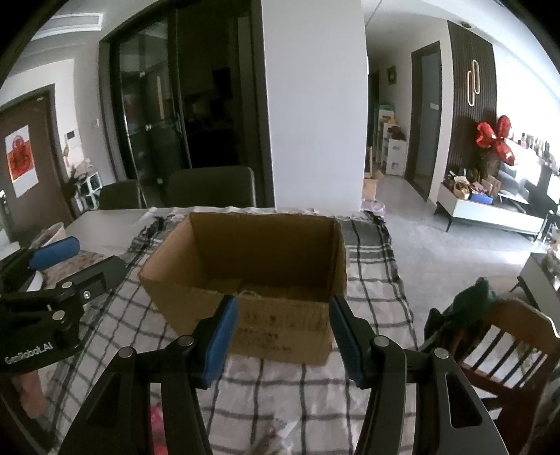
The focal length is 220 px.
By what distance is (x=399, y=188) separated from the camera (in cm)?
261.7

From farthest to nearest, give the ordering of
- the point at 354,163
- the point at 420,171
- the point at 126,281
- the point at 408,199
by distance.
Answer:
1. the point at 420,171
2. the point at 408,199
3. the point at 354,163
4. the point at 126,281

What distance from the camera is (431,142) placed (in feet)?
6.857

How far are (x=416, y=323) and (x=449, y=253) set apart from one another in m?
0.906

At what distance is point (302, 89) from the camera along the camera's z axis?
1026 mm

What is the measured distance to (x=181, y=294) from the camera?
7.99 inches

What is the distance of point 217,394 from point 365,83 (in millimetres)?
1447

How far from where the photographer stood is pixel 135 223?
2.134 ft

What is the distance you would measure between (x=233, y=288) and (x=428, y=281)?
1.445 m

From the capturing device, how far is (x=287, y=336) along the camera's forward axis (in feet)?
0.703

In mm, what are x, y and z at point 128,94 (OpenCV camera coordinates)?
(-1341, -1270, 1174)

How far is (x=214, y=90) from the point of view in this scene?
1.229m

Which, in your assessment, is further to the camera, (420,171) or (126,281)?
(420,171)

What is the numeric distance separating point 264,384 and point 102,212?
1084 mm

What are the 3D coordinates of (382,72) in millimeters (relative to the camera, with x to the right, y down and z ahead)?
(1968, -3373, 2995)

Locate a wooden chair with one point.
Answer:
(503, 346)

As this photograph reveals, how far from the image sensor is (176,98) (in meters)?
1.208

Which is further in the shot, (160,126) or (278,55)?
(160,126)
